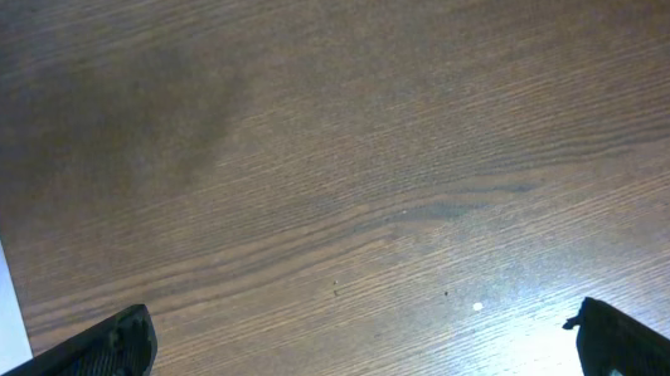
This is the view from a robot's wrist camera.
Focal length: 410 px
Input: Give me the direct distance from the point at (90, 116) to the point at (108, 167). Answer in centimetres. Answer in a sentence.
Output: The distance separating the point at (90, 116) and the point at (108, 167) is roughly 3.6 centimetres.
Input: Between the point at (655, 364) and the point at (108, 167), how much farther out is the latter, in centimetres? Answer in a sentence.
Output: Along the optical axis, the point at (108, 167) is offset behind the point at (655, 364) by 19.9 centimetres.
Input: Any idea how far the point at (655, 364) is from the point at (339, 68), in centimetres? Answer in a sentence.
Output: The distance from the point at (655, 364) to the point at (339, 68) is 24.0 centimetres.
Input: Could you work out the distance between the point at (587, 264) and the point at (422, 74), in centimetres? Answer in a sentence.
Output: distance from the point at (587, 264) to the point at (422, 74) is roughly 16.7 centimetres
